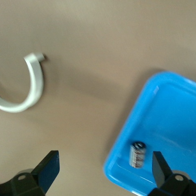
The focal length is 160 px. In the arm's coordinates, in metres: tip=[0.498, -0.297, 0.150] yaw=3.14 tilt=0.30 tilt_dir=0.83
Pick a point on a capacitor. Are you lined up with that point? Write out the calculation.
Capacitor: at (137, 154)
Going straight down, the gripper lands at: (126, 107)
Error right in the picture ≈ 0.026 m
Error up in the picture ≈ -0.086 m
Picture right, in the arm's axes = (cos(yaw), sin(yaw)) = (cos(3.14), sin(3.14)) = (-1.000, 0.002)
Picture up, in the arm's axes = (-sin(yaw), cos(yaw)) = (-0.002, -1.000)
Move = error right · picture right + error up · picture up = 0.026 · (-1.000, 0.002) + (-0.086) · (-0.002, -1.000) = (-0.026, 0.086) m
New position = tip + move = (0.498, -0.297) + (-0.026, 0.086) = (0.472, -0.211) m
Length of the move = √((-0.026)² + 0.086²) = 0.090 m
Lined up (within 0.02 m)? 0.090 ≥ 0.02, so no
